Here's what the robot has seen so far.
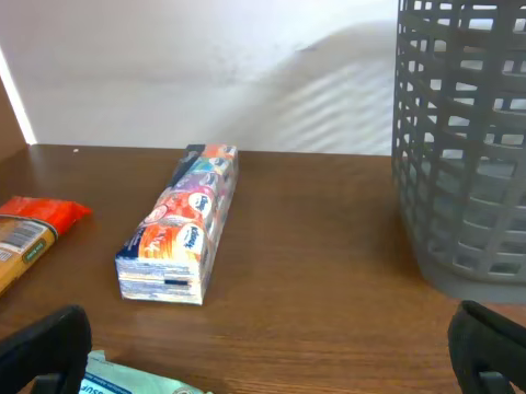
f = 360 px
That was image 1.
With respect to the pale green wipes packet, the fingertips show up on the right side of the frame.
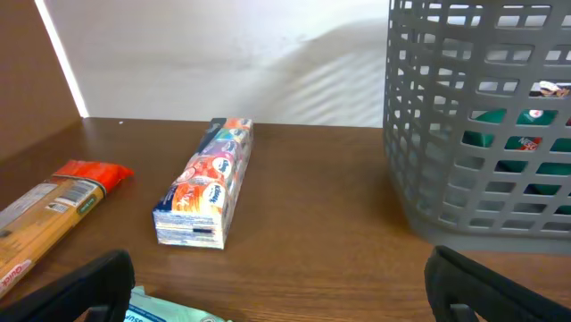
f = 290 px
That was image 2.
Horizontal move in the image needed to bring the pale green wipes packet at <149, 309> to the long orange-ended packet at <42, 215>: left.
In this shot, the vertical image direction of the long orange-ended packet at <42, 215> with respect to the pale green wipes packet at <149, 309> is up.
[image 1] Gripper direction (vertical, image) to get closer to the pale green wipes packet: down.
